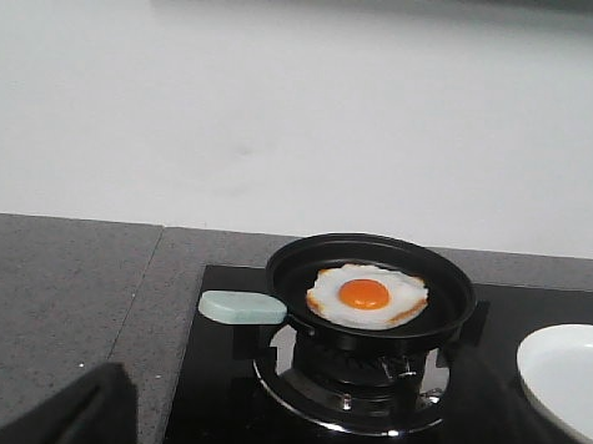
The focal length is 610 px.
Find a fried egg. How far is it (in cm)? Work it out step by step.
Position in the image: (356, 296)
Edge pixels: (308, 289), (426, 304)
Span in pixels = sqrt((426 - 308)^2 + (304 - 289)^2) = 119 px
Real span: about 9.5 cm
Distance = focal length * real span / span in pixels = 610 * 9.5 / 119 = 48.7 cm
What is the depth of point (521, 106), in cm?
69.5
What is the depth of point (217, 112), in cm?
68.9
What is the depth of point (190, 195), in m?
0.734
